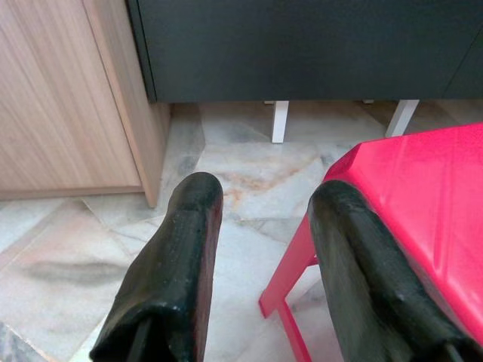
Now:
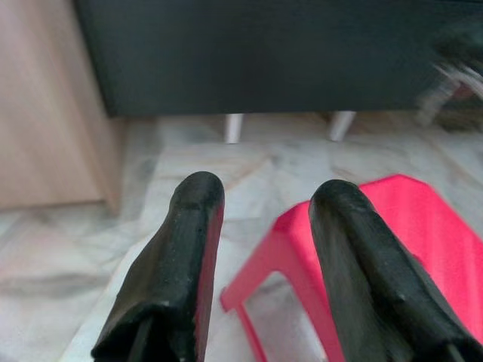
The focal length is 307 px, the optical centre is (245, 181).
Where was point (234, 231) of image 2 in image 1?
[278, 230]
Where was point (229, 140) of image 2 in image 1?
[273, 140]
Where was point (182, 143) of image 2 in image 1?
[225, 141]
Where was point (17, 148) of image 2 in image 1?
[57, 117]
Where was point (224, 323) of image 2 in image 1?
[263, 330]
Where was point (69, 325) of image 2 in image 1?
[92, 315]
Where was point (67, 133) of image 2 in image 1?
[105, 102]
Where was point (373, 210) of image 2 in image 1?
on the gripper
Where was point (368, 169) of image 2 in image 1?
hidden
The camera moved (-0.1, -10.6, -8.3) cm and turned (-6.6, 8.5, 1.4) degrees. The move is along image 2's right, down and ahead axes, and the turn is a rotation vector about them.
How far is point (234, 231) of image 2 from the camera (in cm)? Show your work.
In image 1: (278, 230)
Lens distortion: small
Corrected for the turn = (278, 230) rotated by (6.6, -8.5, -1.4) degrees = (233, 194)
Disparity in y = 194 − 231 = -37 px
Pixels from centre = 194 − 181 = 13 px
Depth = (focal length × move down − pixels from centre × move ahead) ÷ disparity = (307 × (-10.6) − 13 × (-8.3)) ÷ (-37) = (-3254.2 − (-107.9)) ÷ (-37) = -3146.3 ÷ (-37) = 85.0 cm
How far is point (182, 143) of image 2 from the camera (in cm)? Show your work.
In image 1: (225, 141)
Lens distortion: small
Corrected for the turn = (225, 141) rotated by (6.6, -8.5, -1.4) degrees = (176, 104)
Disparity in y = 104 − 143 = -39 px
Pixels from centre = 104 − 181 = -77 px
Depth = (focal length × move down − pixels from centre × move ahead) ÷ disparity = (307 × (-10.6) − (-77) × (-8.3)) ÷ (-39) = (-3254.2 − 639.1) ÷ (-39) = -3893.3 ÷ (-39) = 99.8 cm
